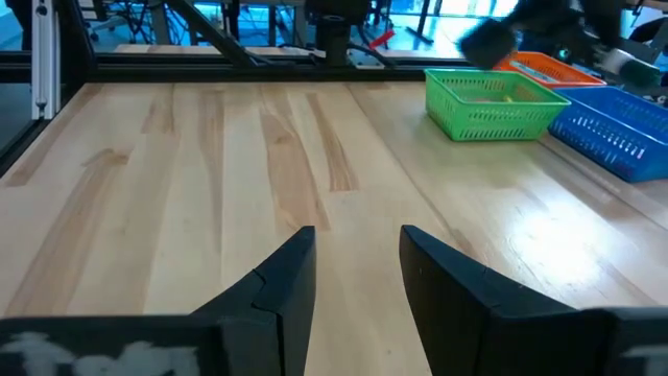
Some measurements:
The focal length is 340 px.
- which one is more distant point column 410, row 98 or point column 165, row 248
- point column 410, row 98
- Is point column 117, row 178 less than 700 mm from the camera? Write 1 for yes and 0 for no.
- 1
- Tell me: point column 191, row 106 or point column 279, row 304, which is nearer the camera?
- point column 279, row 304
